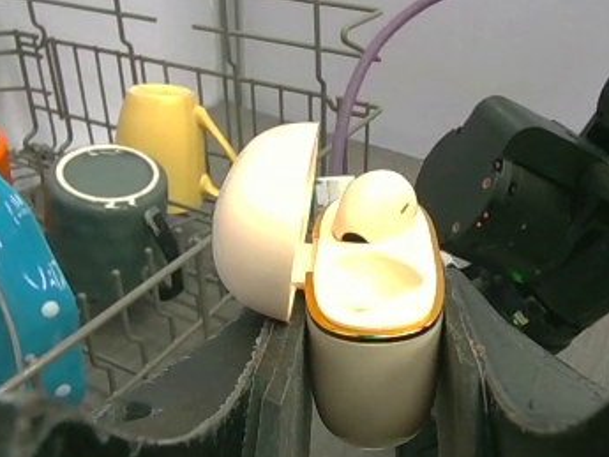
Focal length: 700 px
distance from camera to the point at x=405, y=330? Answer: 105 millimeters
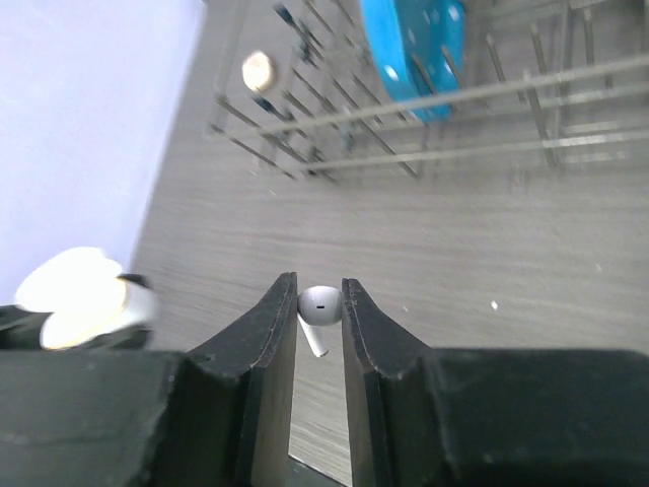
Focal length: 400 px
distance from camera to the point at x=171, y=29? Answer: 762 millimeters
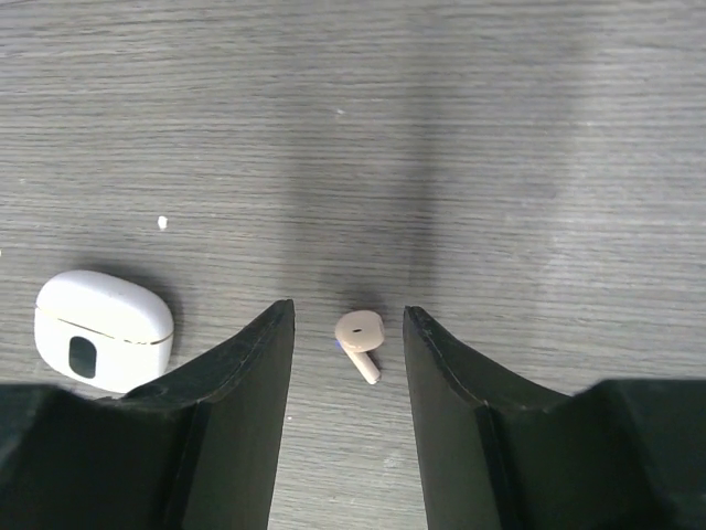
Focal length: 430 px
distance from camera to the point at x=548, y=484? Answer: 46 millimeters
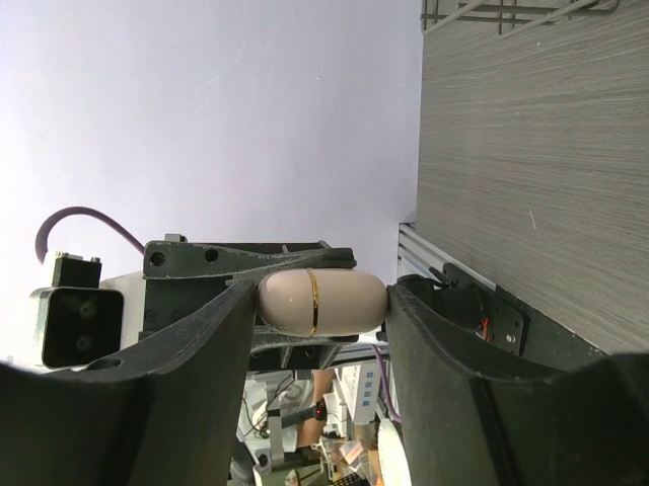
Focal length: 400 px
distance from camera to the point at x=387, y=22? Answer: 715 millimeters
